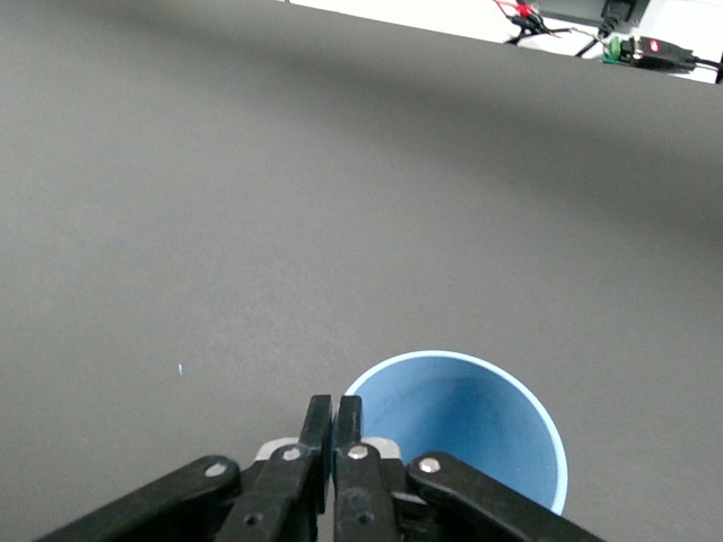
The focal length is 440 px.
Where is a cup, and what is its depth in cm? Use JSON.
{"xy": [453, 403], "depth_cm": 18.1}
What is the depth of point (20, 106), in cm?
53.4
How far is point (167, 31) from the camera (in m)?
0.593
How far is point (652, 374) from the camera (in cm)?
29.5
